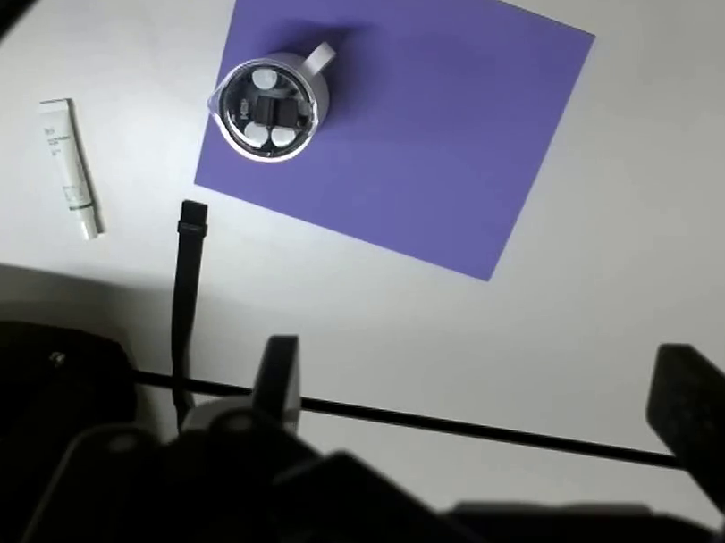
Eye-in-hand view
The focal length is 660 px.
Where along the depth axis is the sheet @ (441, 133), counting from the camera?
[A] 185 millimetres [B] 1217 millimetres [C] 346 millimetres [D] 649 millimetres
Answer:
D
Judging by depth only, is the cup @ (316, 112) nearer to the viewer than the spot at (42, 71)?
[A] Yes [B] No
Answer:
A
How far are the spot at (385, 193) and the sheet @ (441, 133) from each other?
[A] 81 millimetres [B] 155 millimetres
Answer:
A
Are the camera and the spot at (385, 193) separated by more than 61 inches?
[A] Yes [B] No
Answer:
B
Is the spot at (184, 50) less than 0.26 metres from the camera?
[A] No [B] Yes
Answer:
A
